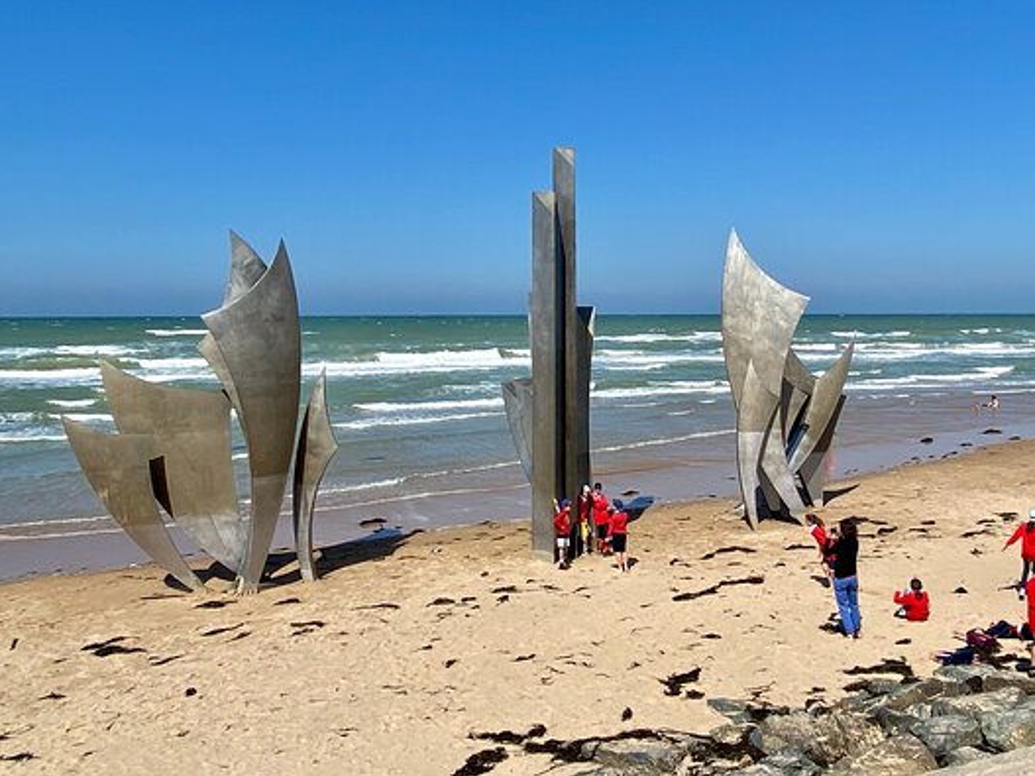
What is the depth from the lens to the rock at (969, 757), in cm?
603.7
